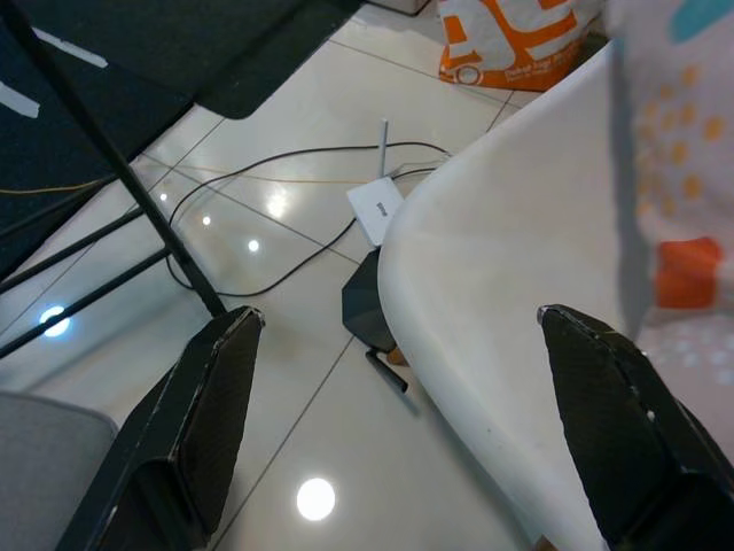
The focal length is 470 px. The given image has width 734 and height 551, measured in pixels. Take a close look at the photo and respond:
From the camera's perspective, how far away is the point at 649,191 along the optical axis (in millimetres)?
472

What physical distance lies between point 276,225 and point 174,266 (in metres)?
0.219

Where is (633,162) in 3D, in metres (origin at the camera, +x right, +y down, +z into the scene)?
(0.272, -0.118, 0.482)

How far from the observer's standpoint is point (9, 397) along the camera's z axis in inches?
17.72

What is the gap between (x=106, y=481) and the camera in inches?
2.51

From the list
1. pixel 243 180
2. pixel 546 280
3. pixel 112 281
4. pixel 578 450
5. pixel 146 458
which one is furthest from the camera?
pixel 243 180

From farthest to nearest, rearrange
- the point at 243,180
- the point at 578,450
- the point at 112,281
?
the point at 243,180 > the point at 112,281 > the point at 578,450

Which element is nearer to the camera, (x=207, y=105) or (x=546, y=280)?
(x=546, y=280)

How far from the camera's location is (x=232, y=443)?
0.088 m

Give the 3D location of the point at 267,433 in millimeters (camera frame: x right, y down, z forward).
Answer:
(-174, 263, 776)

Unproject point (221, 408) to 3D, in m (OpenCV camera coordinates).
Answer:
(-0.027, 0.024, 0.083)

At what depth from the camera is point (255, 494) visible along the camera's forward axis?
731mm

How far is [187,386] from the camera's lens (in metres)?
0.078

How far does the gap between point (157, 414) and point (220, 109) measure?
122.1 cm

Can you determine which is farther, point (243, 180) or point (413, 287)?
point (243, 180)

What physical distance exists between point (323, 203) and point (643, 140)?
2.124ft

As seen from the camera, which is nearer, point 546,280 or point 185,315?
point 546,280

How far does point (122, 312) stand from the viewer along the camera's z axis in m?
0.881

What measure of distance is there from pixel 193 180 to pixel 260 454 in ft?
2.031

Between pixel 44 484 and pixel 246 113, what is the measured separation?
3.102 ft

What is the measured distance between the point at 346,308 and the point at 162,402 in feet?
2.623

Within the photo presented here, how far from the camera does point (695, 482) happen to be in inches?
2.58

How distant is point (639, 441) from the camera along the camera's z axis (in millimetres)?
74
